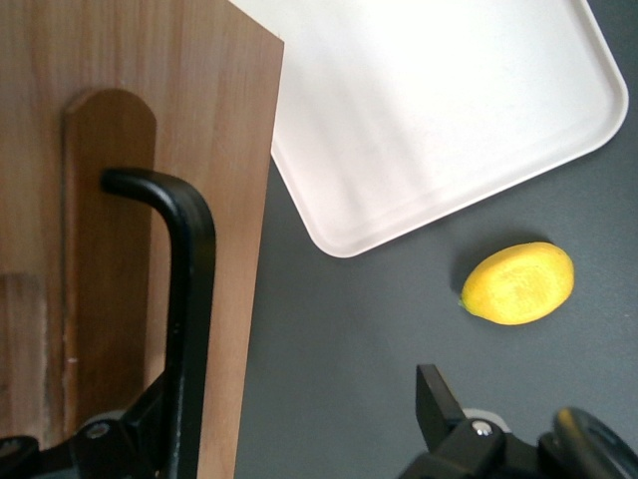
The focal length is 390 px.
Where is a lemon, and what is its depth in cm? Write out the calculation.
Pixel: (518, 283)
Edges: (510, 247), (525, 323)
Apparent size = sqrt((525 - 510)^2 + (323 - 247)^2) = 77 px
Physical size ≈ 5.9 cm
Distance = focal length * physical size / apparent size = 390 * 5.9 / 77 = 29.9 cm
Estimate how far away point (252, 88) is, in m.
0.17
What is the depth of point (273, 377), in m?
0.42
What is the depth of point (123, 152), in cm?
11.8
